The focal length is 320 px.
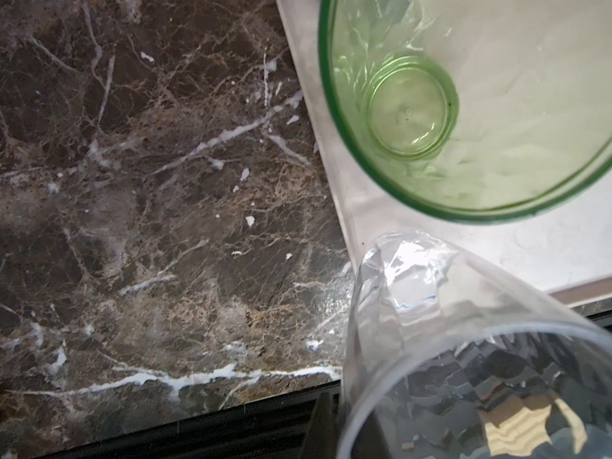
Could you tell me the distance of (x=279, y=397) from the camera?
265mm

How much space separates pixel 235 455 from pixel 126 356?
0.380ft

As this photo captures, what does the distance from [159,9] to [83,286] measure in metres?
0.198

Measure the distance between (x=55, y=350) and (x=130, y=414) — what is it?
0.077 metres

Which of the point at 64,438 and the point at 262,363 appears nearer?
the point at 262,363

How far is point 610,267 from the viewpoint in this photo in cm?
20.1

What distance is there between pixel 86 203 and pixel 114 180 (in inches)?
1.12

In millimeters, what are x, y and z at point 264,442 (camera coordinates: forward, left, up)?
(272, 32, -162)

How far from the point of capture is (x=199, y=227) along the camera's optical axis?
248mm

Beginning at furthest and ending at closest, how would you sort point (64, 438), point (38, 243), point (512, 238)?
point (64, 438) → point (38, 243) → point (512, 238)

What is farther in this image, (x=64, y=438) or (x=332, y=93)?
(x=64, y=438)

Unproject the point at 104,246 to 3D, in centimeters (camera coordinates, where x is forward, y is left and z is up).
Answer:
(26.3, 14.9, -1.1)

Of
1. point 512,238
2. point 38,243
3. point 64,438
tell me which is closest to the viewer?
point 512,238

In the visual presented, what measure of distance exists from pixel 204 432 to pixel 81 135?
23.4cm

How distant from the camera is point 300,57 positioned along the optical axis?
0.207 metres

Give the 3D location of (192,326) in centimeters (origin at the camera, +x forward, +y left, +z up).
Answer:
(26.5, 8.6, -7.0)

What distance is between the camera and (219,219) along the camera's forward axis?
0.245m

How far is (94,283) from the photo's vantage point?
271 millimetres

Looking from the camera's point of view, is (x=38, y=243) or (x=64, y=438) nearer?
(x=38, y=243)

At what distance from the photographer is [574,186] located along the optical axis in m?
0.077

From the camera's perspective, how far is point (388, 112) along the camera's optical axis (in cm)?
20.7

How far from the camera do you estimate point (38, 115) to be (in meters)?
0.251

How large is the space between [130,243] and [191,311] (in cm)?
6.5
